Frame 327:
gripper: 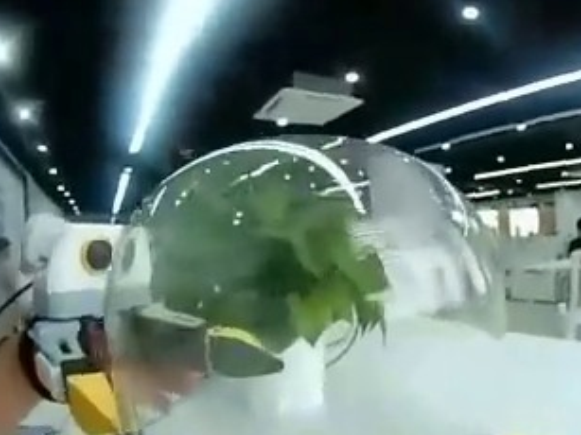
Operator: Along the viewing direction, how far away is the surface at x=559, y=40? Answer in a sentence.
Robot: From the viewpoint of this photo, the surface at x=559, y=40 is 2.69 meters away.
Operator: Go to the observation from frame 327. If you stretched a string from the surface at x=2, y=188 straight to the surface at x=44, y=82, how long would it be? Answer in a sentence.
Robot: The distance from the surface at x=2, y=188 to the surface at x=44, y=82 is 1.79 meters.
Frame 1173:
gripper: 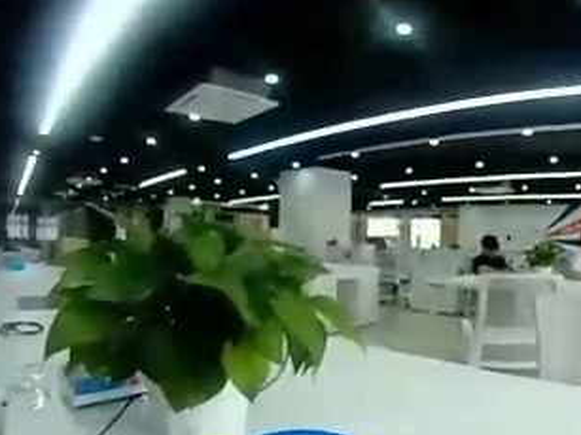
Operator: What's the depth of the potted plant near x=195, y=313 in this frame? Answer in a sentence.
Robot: The potted plant near x=195, y=313 sits 0.39 meters from the camera.
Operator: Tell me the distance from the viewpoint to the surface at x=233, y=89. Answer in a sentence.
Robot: The picture puts the surface at x=233, y=89 at a depth of 3.68 meters.
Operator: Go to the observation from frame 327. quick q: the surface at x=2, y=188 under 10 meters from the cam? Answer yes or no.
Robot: yes
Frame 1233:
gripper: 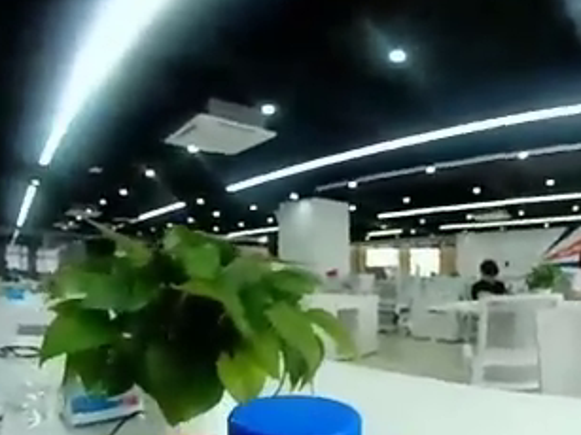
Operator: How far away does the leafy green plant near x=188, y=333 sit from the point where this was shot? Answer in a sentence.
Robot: The estimated depth of the leafy green plant near x=188, y=333 from the camera is 0.39 meters.
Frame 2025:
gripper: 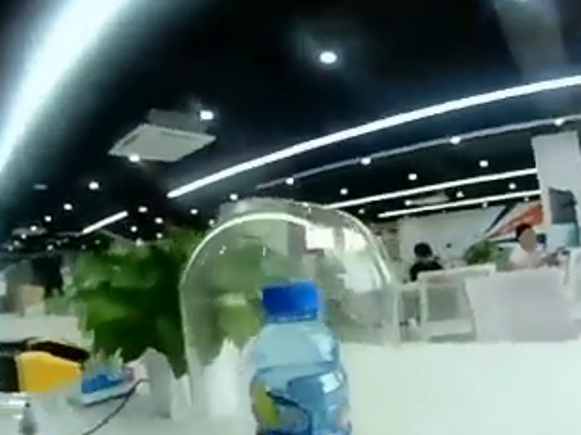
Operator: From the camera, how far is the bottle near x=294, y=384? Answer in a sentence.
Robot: The depth of the bottle near x=294, y=384 is 0.24 meters.
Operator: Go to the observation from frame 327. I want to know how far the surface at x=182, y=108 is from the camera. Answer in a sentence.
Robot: The z-distance from the camera to the surface at x=182, y=108 is 4.26 meters.
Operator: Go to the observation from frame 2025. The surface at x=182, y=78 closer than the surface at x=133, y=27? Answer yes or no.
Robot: no
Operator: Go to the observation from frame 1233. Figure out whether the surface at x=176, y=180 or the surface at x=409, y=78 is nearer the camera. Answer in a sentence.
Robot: Of the surface at x=409, y=78 and the surface at x=176, y=180, the lower depth value goes to the surface at x=409, y=78.
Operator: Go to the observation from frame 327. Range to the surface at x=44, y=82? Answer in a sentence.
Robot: The scene depth at the surface at x=44, y=82 is 3.32 meters.
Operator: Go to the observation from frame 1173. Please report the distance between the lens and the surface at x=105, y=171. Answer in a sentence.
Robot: Seen from the camera, the surface at x=105, y=171 lies at a depth of 5.50 meters.
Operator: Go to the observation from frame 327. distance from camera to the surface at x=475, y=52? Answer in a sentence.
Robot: The distance from the camera to the surface at x=475, y=52 is 3.10 meters.
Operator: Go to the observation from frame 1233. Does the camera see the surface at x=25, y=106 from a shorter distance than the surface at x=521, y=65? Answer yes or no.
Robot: no
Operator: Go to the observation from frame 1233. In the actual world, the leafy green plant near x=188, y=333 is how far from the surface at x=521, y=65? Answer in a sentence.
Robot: The distance of the leafy green plant near x=188, y=333 from the surface at x=521, y=65 is about 3.41 meters.
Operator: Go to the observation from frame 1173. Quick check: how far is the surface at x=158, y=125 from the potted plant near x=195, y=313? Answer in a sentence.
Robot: The potted plant near x=195, y=313 lies at a distance from the surface at x=158, y=125 of about 4.79 meters.
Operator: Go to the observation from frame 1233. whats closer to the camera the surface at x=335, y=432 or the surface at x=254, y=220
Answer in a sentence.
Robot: The surface at x=335, y=432 and the surface at x=254, y=220 differ in depth, and the closer of them is the surface at x=335, y=432.
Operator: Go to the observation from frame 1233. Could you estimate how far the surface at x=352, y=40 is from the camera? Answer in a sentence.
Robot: From the lens, the surface at x=352, y=40 is about 2.81 meters away.
